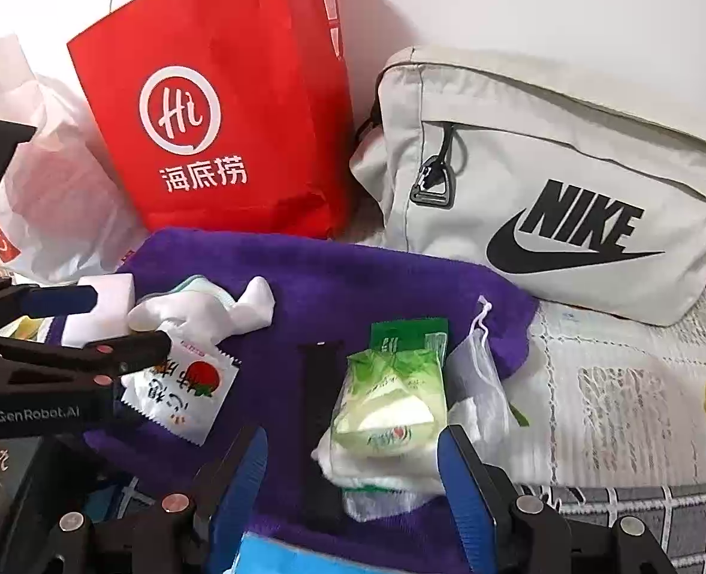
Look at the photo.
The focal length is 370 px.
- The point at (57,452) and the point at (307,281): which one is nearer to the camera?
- the point at (57,452)
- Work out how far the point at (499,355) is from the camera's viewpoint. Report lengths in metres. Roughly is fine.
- about 0.20 m
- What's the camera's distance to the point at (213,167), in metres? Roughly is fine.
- about 0.30 m
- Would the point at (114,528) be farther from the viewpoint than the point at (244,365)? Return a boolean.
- false
